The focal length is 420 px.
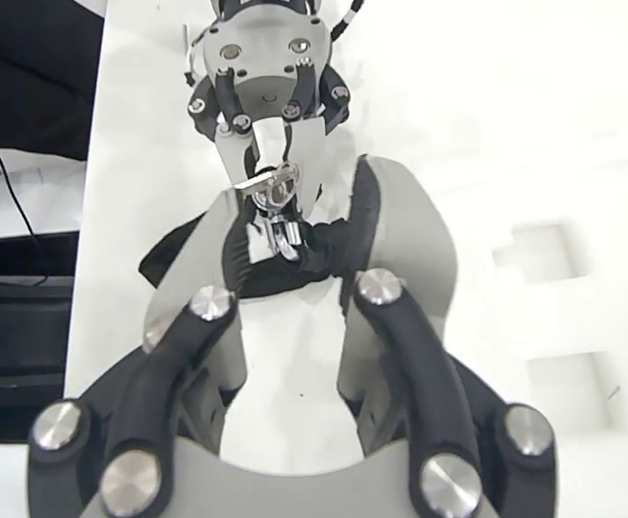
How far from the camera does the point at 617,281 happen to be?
27.0 centimetres

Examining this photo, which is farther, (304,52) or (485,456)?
(304,52)

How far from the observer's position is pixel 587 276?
0.902 ft

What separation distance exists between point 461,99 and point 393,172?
0.936 ft

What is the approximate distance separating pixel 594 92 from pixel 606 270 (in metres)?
0.157

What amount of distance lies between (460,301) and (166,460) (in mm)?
250

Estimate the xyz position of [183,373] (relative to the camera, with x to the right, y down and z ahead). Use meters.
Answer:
(-0.023, 0.020, 0.077)

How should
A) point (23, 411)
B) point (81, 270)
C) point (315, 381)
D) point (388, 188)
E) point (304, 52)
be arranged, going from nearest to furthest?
point (388, 188) < point (304, 52) < point (315, 381) < point (81, 270) < point (23, 411)

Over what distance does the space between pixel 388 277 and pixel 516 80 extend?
0.338 meters

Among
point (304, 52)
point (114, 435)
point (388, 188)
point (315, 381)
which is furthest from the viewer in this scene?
point (315, 381)

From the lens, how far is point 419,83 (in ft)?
1.155

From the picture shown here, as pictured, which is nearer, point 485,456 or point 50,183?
point 485,456

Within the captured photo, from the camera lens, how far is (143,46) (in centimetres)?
42.0

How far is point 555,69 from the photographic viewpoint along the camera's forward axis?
33.1cm

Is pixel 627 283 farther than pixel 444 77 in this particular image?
No

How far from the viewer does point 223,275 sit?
0.097 meters

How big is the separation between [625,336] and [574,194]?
9.6 cm

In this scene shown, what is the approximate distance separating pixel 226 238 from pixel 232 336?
2.6cm

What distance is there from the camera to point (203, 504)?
60mm

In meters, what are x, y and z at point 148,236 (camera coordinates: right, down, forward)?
(-0.152, -0.020, 0.377)

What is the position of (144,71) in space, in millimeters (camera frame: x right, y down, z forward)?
(-182, -195, 414)

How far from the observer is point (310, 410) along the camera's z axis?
32.7cm

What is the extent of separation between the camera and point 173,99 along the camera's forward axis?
1.313 ft
